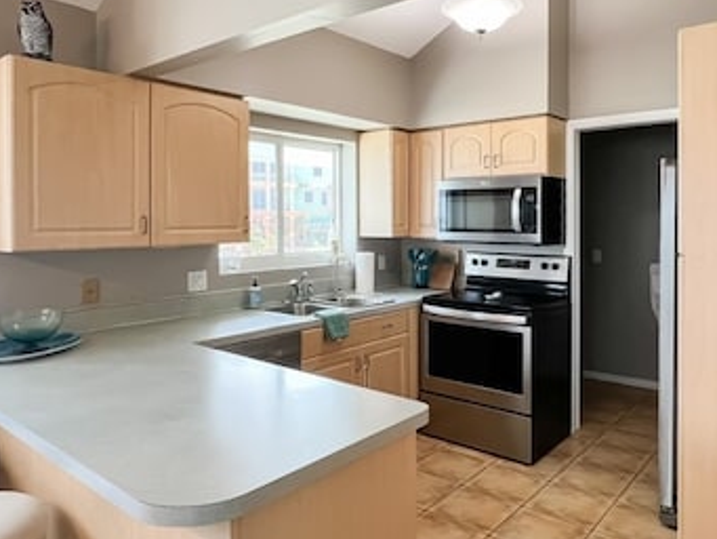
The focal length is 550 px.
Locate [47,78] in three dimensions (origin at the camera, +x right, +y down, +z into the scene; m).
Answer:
(-1.26, -0.77, 2.29)

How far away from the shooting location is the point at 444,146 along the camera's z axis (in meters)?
3.99

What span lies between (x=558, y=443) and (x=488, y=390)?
2.12ft

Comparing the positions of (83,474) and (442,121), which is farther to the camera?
(442,121)

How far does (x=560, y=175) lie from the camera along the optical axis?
3.59 metres

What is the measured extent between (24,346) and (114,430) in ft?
3.63

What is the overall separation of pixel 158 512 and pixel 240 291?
7.97 feet

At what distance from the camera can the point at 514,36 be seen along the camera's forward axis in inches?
139

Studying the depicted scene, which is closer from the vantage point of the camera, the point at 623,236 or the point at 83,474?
the point at 83,474

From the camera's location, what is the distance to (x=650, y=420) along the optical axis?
4.00m

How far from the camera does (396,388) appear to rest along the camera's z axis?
11.7 ft

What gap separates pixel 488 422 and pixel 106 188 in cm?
251

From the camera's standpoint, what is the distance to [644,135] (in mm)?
4742

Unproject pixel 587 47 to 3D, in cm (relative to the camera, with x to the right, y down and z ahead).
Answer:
(151, -146, 353)

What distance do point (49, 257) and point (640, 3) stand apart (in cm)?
359

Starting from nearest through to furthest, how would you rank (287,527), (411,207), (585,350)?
(287,527) < (411,207) < (585,350)

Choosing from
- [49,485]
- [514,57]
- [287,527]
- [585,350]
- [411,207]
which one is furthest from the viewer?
[585,350]

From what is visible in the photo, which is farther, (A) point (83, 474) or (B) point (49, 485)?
(B) point (49, 485)

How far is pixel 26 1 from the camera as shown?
8.16 feet

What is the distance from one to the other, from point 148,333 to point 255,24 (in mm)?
1531

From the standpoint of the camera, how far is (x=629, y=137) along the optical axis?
4805 millimetres

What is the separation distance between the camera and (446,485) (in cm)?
302

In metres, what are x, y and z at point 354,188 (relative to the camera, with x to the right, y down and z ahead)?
(-0.02, -0.64, 4.33)
